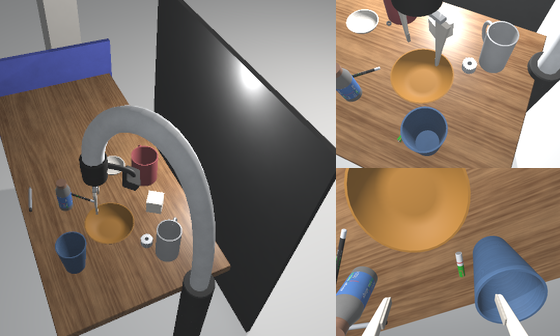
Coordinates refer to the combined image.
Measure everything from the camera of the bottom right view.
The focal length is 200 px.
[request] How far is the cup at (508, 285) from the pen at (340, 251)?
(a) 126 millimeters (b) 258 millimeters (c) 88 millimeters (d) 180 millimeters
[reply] b
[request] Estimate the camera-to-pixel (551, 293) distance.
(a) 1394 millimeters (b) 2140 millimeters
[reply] a
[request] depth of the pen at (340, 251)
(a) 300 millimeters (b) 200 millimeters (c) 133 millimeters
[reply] a
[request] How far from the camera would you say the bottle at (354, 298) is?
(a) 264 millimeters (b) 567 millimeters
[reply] a
